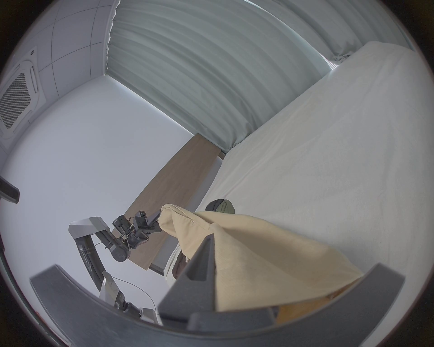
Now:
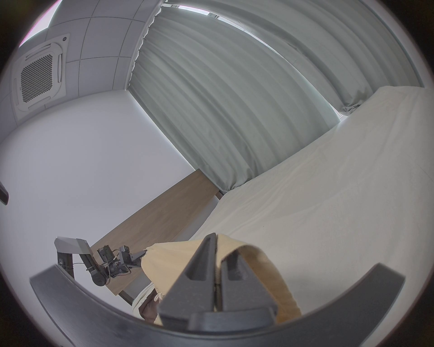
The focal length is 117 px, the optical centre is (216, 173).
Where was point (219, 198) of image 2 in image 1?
[222, 158]
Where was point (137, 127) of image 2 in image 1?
[126, 106]
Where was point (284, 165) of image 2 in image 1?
[282, 114]
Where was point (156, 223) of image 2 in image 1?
[168, 191]
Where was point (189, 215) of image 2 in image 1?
[197, 178]
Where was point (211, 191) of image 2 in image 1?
[213, 152]
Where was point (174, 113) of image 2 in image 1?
[162, 83]
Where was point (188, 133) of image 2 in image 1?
[181, 99]
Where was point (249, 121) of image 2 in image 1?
[241, 76]
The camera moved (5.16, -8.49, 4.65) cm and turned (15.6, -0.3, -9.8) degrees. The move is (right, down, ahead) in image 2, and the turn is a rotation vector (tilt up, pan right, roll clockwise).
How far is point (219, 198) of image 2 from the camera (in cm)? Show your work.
In image 1: (222, 158)
Lens distortion: small
Without the rotation = (222, 158) rotated by (-15.6, 0.3, 9.8) degrees = (222, 191)
Shift in y = 191 - 198 = -7 px, too small to triangulate
Depth by eye: about 148.3 cm
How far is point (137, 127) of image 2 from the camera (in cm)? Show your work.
In image 1: (126, 106)
Lens distortion: too large to triangulate
Depth by eye: about 135.7 cm
